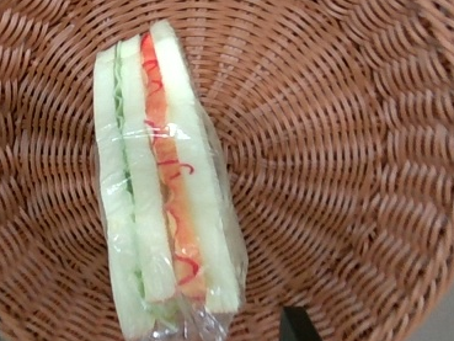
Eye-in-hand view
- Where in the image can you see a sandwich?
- 165,193
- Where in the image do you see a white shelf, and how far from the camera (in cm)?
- Can't see any white shelf.
